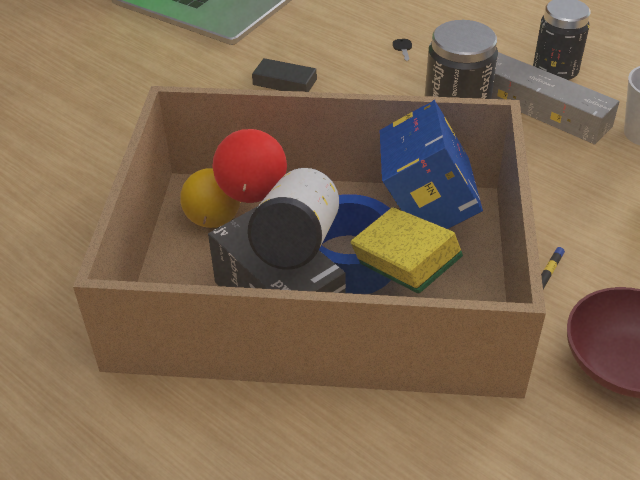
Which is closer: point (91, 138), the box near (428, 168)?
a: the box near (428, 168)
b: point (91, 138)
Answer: a
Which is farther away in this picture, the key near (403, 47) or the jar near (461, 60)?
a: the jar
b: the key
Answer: b
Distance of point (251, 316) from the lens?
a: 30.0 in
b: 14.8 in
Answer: a
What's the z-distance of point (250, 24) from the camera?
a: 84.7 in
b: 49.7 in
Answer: b
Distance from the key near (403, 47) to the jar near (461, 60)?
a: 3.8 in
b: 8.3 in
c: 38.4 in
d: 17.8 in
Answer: b
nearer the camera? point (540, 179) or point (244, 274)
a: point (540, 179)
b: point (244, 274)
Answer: b
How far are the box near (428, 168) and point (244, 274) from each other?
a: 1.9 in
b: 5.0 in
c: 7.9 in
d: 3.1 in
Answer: c
